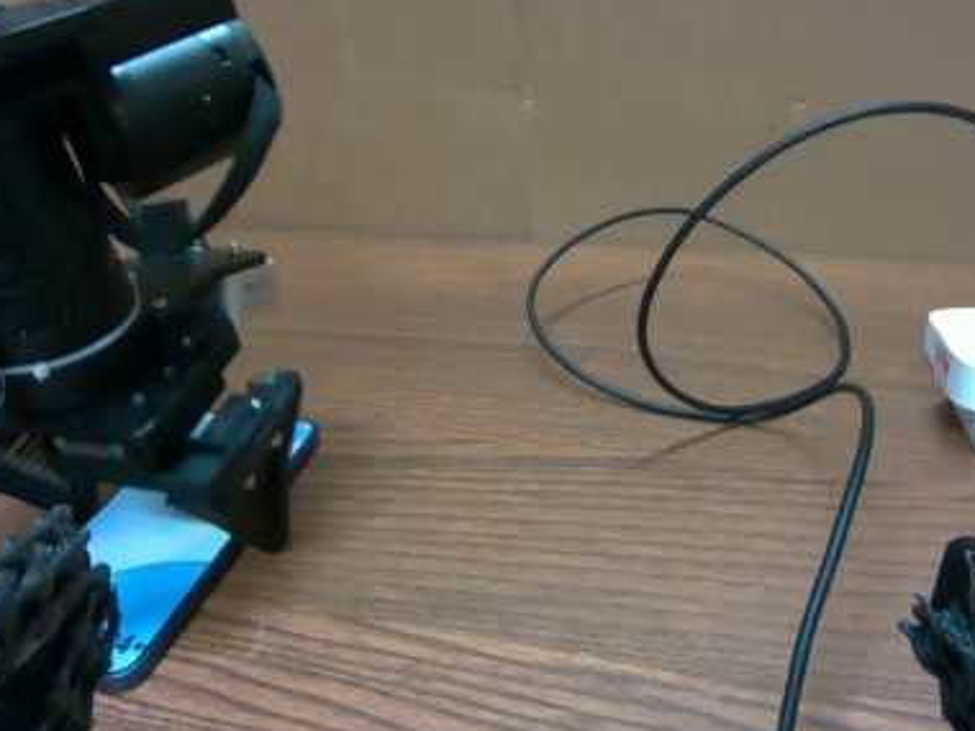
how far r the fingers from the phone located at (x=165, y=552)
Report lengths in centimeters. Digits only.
30.7
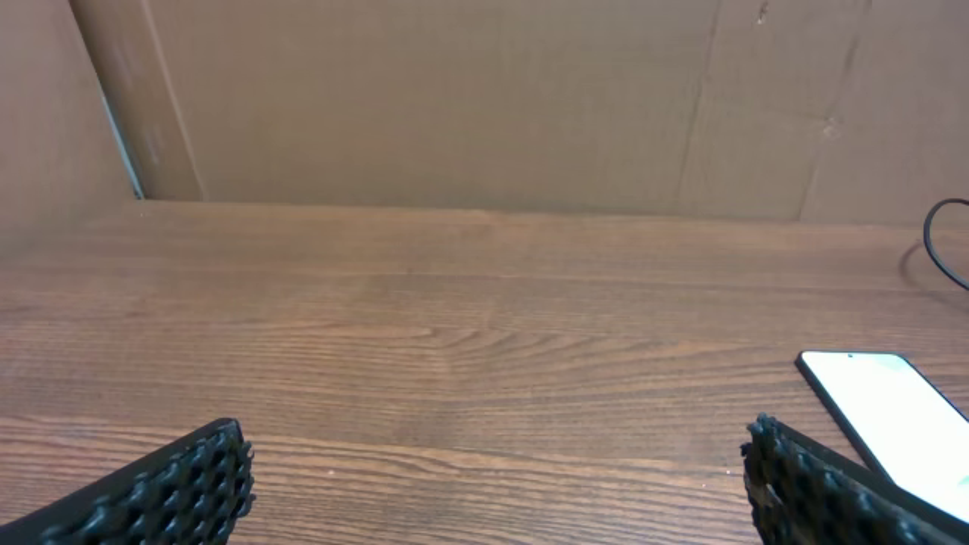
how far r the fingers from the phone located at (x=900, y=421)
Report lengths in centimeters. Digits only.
34.1
